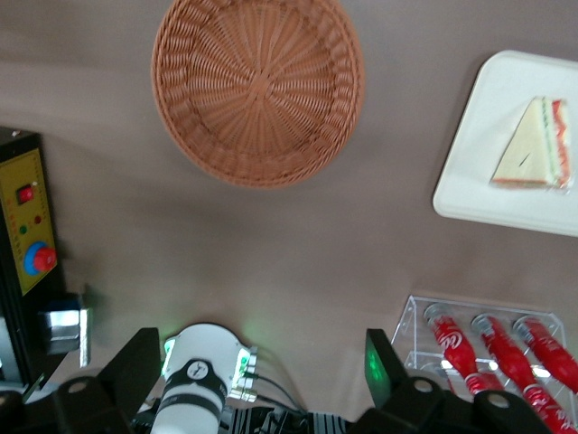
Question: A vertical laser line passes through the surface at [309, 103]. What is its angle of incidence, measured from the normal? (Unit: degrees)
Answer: about 2 degrees

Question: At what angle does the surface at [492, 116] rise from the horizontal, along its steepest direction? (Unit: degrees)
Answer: about 1 degree

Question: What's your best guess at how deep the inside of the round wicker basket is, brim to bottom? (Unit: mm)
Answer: about 48 mm

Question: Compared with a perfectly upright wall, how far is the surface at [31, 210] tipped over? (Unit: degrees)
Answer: about 1 degree

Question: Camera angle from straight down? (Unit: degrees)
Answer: about 26 degrees

